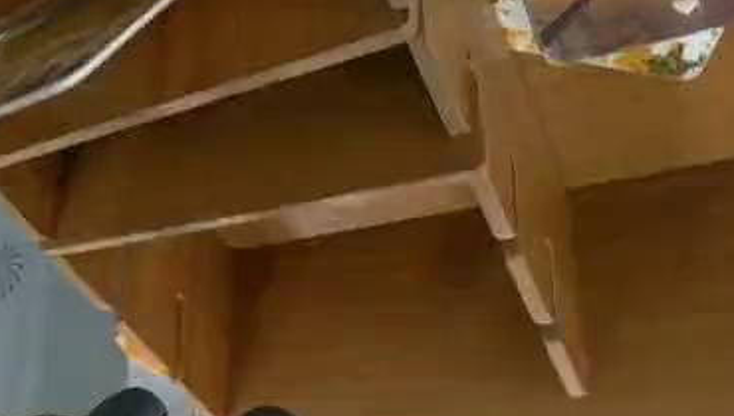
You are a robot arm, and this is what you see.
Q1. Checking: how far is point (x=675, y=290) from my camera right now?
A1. Approx. 201 millimetres

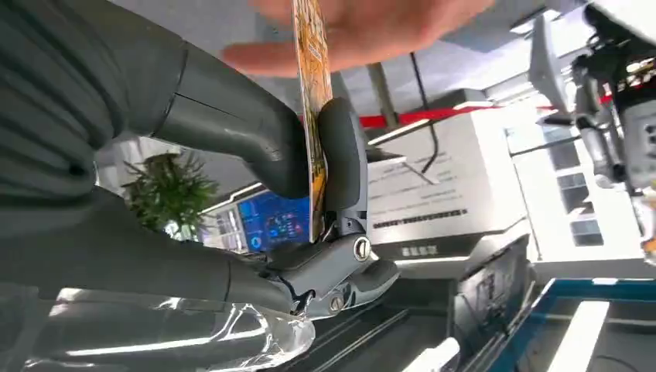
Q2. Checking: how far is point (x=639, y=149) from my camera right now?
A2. Approx. 1323 millimetres

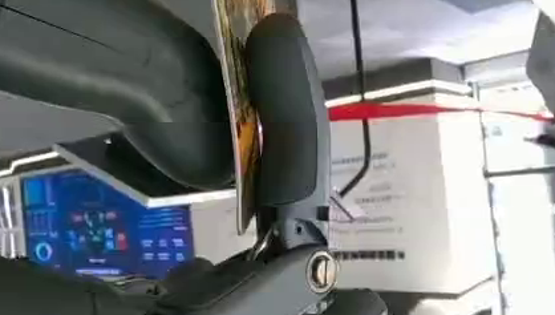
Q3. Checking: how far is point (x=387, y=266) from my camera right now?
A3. Approx. 5572 millimetres

